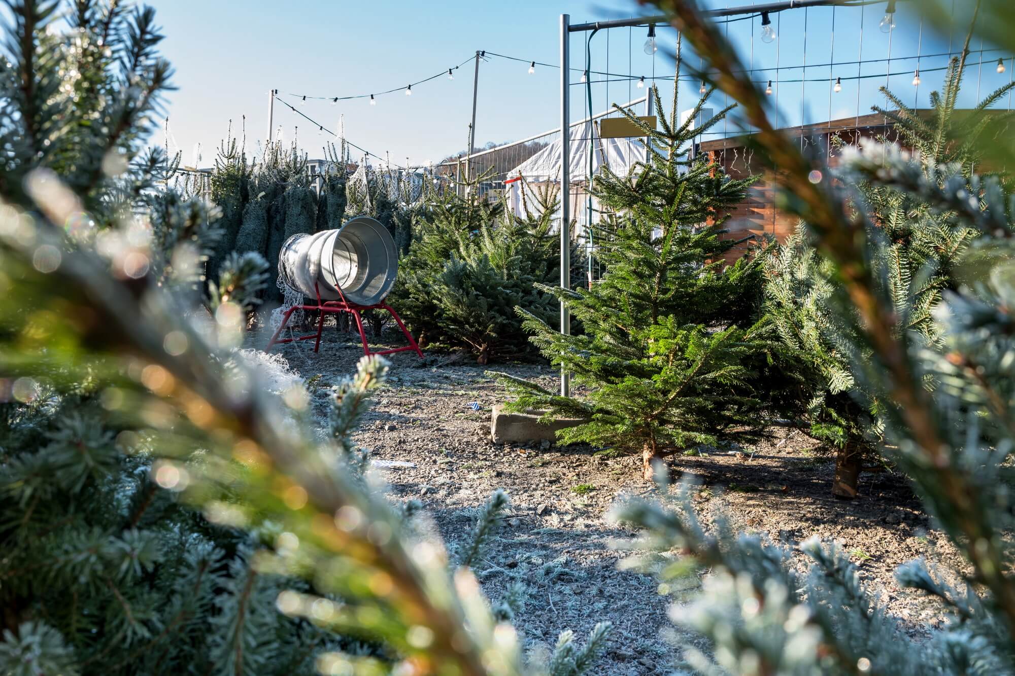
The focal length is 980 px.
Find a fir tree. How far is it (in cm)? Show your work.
Position in the image: (896, 265)
Opposite edges: (832, 490), (963, 58)
Size in pixels = √((963 − 832)² + (490 − 58)²) = 451 px
Actual size ≈ 176.8 cm
Depth = focal length × actual size / size in pixels = 980 × 176.8 / 451 = 384.2 cm
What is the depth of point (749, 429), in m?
4.460
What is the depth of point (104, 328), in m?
1.465
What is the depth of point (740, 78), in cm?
157.5
